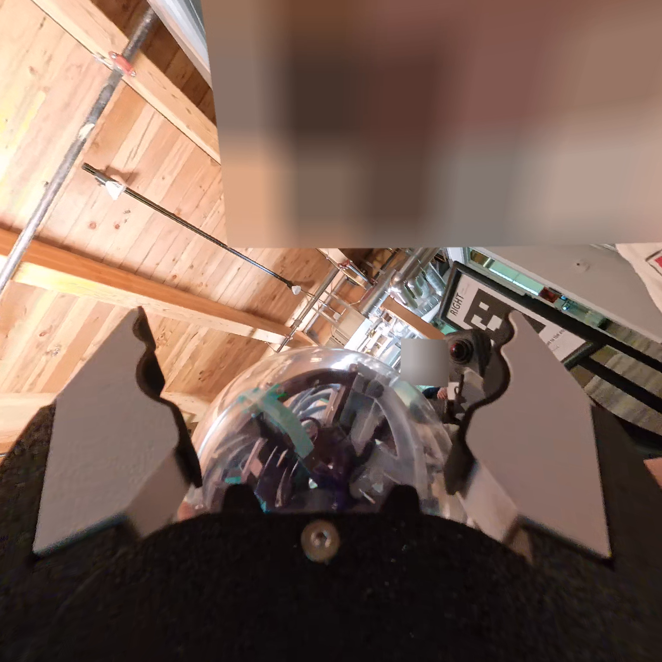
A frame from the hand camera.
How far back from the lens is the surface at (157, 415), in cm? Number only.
7

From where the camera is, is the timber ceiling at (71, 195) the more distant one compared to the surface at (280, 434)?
Yes

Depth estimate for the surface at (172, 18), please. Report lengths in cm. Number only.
122

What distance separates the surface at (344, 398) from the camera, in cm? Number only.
16

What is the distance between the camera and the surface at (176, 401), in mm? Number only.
3562

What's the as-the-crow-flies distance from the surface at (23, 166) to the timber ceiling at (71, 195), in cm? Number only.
25

